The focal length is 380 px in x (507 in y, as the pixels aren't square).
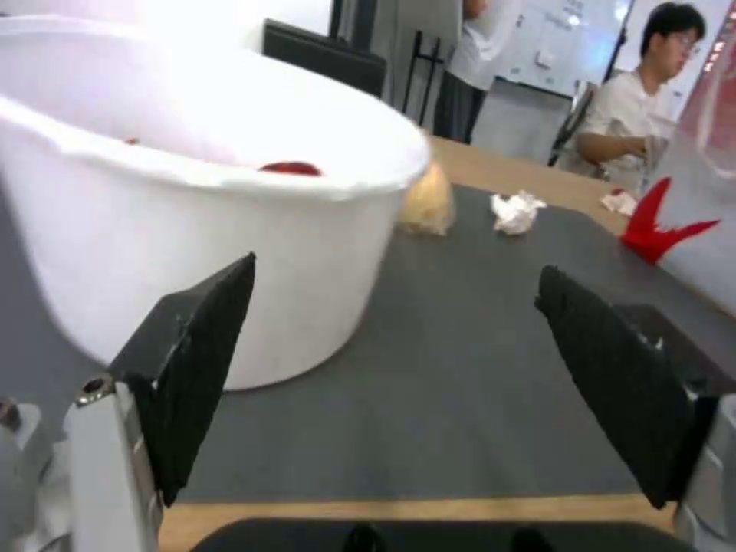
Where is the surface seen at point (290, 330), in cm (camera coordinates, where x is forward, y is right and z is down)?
(17.0, -3.5, 1.8)

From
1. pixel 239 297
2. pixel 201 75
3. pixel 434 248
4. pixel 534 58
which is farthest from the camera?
pixel 534 58

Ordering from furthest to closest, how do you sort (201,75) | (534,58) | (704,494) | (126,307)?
(534,58) → (201,75) → (126,307) → (704,494)

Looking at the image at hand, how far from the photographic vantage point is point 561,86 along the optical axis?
308.9cm

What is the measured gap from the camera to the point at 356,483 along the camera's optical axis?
164mm

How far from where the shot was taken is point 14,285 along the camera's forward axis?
7.52 inches

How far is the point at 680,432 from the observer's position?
7.7 centimetres

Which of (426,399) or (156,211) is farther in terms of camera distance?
(426,399)

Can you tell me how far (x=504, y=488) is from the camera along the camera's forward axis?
0.182m

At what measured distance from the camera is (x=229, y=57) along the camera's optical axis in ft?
0.970

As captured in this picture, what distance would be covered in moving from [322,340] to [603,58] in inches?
148.87

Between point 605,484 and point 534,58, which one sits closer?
point 605,484

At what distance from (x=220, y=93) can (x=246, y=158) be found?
42 millimetres

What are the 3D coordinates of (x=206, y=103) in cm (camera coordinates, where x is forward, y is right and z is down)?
(29.3, -12.7, -10.4)

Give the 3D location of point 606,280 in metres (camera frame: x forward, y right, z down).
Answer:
(0.411, 0.265, 0.001)

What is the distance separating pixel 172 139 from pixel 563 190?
0.682 meters

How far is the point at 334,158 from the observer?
0.292m

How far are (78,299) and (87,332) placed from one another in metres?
0.015

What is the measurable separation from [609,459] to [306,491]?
0.570ft

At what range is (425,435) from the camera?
0.192 m

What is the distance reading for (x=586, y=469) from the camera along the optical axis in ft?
0.664

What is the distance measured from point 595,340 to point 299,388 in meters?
0.137

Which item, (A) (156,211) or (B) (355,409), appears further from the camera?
(B) (355,409)
